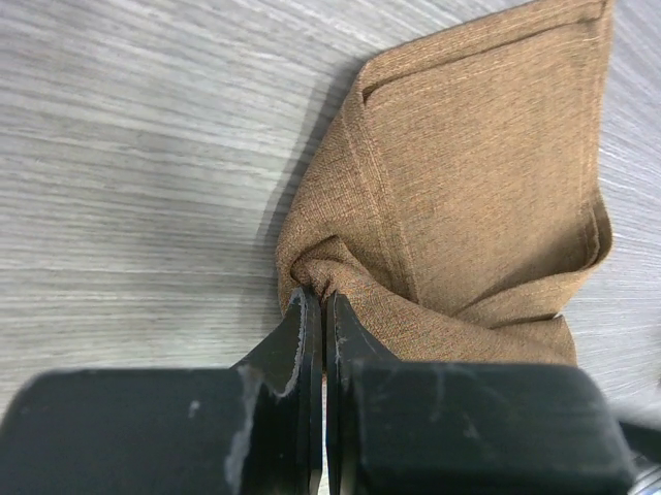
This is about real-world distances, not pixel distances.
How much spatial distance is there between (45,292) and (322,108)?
0.107 m

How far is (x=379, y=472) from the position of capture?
30mm

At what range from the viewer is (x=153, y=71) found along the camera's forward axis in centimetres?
11.6

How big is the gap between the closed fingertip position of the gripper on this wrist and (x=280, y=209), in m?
0.037

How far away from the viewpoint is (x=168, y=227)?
0.432ft

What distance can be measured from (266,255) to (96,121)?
0.229 ft

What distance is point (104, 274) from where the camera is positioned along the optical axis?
0.412 ft

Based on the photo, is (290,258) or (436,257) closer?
(290,258)

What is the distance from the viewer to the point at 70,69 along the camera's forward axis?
4.17 inches

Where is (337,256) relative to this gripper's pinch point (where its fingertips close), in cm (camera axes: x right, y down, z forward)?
(0.6, -1.6, 0.7)

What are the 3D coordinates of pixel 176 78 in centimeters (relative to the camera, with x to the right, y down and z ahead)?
(-4.6, -5.1, 12.0)

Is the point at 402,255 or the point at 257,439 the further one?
the point at 402,255

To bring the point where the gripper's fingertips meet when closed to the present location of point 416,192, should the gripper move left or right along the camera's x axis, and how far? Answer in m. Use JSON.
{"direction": "right", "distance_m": 0.042}

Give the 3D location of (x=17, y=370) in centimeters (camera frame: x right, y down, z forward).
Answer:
(-9.4, 3.6, 12.0)

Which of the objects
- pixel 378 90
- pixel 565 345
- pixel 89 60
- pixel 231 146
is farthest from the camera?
pixel 565 345

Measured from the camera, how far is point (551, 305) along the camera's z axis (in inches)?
10.41

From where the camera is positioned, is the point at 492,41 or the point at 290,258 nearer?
the point at 290,258

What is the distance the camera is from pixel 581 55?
216 millimetres

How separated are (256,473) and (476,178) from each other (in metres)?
0.192

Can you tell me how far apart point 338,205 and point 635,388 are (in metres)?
0.494

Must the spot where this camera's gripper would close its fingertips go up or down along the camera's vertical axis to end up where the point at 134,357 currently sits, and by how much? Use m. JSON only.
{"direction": "down", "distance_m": 0.019}

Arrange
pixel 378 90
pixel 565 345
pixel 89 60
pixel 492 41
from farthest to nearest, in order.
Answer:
pixel 565 345 > pixel 492 41 > pixel 378 90 > pixel 89 60

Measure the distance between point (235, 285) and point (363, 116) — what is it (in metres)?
0.078

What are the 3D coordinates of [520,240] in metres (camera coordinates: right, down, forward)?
(0.110, -0.005, 0.236)

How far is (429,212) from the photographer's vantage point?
0.190m

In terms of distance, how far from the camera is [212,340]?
0.152 metres

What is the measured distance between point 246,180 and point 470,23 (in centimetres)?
11.8
